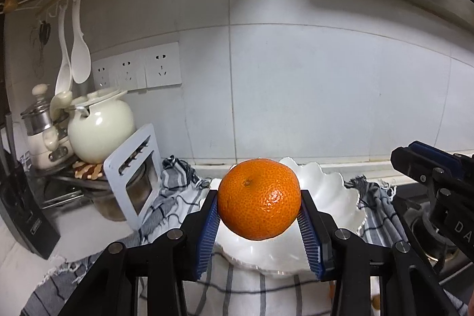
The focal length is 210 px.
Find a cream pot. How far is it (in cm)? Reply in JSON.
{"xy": [101, 124], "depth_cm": 30.1}
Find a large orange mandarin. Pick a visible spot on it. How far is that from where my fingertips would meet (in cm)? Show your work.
Where the fingertips would meet: pixel (257, 195), depth ≈ 13.1 cm
Large orange mandarin: pixel (259, 193), depth ≈ 9.9 cm
Ahead = object depth - fingertip depth = 9.9 - 13.1 = -3.2 cm
Right of the fingertips ≈ 0.1 cm
Down from the fingertips ≈ -1.0 cm
Total distance = √(ahead² + right² + down²) = √((-3.2)² + 0.1² + (-1.0)²) = 3.4 cm
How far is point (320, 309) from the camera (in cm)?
21.5
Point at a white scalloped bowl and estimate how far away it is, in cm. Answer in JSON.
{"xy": [280, 256], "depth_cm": 30.5}
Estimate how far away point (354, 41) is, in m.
0.37
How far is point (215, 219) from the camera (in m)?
0.10
